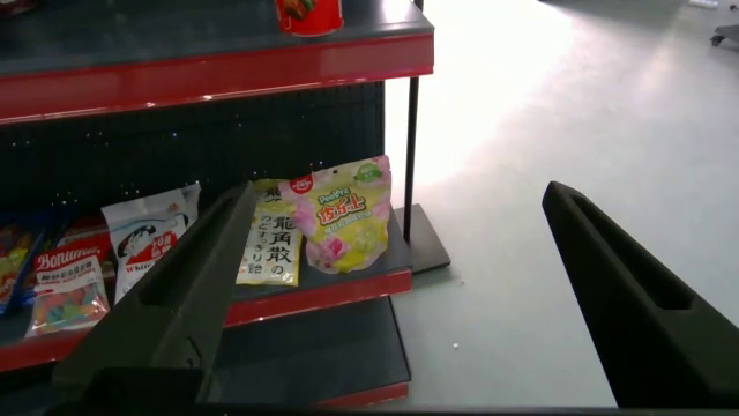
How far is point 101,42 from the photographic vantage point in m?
0.373

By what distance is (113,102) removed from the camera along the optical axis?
1.127 ft

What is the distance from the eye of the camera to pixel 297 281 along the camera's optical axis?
66.1 cm

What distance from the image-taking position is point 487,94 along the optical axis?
2069 mm

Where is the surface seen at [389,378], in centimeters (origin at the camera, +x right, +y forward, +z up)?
(4.8, 95.4, -41.9)

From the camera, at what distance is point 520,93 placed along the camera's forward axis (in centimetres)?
207.8

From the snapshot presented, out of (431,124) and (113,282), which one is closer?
(113,282)

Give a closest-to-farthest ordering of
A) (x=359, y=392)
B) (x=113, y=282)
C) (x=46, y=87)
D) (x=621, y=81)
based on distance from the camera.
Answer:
(x=46, y=87) < (x=113, y=282) < (x=359, y=392) < (x=621, y=81)

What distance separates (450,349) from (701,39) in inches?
110.90

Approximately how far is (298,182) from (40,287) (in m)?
0.483

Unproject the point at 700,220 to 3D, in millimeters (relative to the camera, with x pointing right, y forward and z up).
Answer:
(1311, 1516, -33)

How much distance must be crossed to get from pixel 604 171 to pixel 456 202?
28.35 inches

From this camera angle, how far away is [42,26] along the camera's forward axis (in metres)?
0.411

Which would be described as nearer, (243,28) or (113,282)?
(243,28)

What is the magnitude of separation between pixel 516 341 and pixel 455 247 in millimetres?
379

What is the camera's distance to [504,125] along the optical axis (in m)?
1.901

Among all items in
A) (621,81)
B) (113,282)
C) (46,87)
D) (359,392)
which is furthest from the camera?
(621,81)

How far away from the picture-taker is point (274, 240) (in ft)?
2.312

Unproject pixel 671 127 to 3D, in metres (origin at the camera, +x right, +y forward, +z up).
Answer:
(1.507, 1.903, 0.421)

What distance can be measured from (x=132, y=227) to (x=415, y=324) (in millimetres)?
845

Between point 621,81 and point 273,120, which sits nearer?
point 273,120

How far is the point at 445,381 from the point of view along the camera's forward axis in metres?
1.101

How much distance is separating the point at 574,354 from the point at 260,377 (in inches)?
36.14
